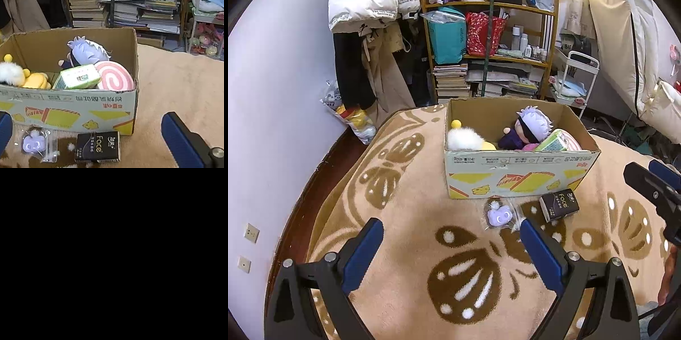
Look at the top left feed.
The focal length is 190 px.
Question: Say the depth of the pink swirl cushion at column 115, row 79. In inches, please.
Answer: 10.2 in

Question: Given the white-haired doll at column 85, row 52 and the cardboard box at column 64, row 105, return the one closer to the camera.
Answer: the cardboard box

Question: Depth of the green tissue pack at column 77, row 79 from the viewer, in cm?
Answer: 23.1 cm

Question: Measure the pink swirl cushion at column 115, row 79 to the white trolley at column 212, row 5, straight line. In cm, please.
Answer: 73.2 cm

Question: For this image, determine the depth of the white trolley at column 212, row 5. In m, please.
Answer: 0.682 m

